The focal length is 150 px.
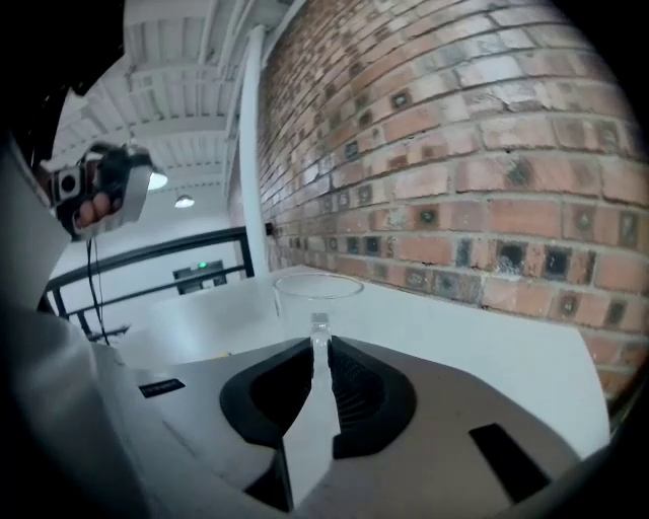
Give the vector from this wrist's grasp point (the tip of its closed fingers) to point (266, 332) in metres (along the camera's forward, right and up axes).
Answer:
(0.171, -0.108, -0.090)

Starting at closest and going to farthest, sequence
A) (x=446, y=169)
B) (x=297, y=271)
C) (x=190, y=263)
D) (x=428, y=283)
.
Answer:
(x=446, y=169) → (x=428, y=283) → (x=297, y=271) → (x=190, y=263)

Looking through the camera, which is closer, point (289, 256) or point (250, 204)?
point (250, 204)

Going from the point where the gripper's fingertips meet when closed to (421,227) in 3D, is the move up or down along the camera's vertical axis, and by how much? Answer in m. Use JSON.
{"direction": "up", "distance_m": 0.125}

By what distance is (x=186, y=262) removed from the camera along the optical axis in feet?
13.786

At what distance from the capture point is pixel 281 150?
0.760 m

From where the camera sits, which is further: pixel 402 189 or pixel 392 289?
pixel 392 289

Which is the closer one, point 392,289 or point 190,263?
point 392,289

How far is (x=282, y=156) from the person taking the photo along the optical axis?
2.506 ft

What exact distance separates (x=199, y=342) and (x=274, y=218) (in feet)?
3.035

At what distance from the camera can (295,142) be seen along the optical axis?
0.624 m

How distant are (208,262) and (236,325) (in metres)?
5.945

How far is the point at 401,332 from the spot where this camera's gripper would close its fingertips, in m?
0.197

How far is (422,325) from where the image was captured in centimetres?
23.2

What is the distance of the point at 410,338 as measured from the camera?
0.698 feet

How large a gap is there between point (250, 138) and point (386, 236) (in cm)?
91.8

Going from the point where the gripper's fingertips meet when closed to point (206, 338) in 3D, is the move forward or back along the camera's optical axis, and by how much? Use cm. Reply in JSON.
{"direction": "forward", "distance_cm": 15.7}

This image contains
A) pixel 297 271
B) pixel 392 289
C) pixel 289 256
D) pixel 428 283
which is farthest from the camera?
pixel 289 256

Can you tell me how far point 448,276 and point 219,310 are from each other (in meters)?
0.582

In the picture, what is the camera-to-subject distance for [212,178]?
412.1cm

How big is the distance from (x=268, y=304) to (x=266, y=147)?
115.9 centimetres

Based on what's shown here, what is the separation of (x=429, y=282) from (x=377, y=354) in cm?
30.6

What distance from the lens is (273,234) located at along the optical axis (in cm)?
112.9

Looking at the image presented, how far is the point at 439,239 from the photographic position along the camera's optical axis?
10.61 inches

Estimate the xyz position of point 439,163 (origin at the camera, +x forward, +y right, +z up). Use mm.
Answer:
(228, 226, 190)

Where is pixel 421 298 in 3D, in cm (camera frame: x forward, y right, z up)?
(31.7, 22.6, -8.8)

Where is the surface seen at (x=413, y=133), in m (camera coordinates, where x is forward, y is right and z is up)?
(0.246, 0.192, 0.275)
